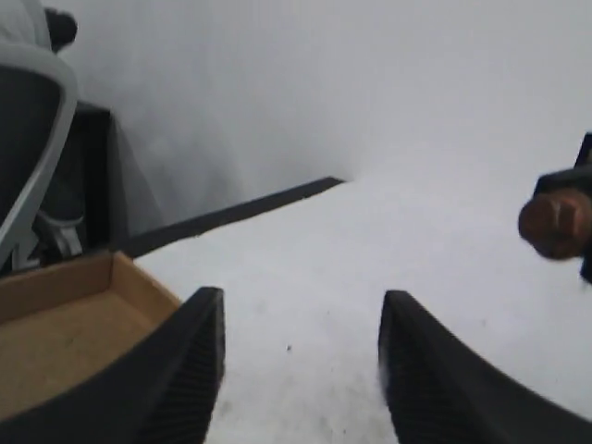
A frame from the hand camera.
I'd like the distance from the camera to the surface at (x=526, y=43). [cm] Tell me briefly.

63.1 cm.

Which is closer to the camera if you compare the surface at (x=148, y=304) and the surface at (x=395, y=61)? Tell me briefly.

Going with the surface at (x=148, y=304).

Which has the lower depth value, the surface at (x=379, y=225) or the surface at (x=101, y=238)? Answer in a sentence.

That's the surface at (x=379, y=225).

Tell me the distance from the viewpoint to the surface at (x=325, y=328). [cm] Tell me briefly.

Looks like 43.0 cm.

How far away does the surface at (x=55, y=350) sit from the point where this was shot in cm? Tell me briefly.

About 37.1 cm from the camera.

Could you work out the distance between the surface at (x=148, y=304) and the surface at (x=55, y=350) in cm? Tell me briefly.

Around 7.7 cm, point to point.

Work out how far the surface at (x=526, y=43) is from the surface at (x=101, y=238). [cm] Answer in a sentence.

The distance is about 136.2 cm.

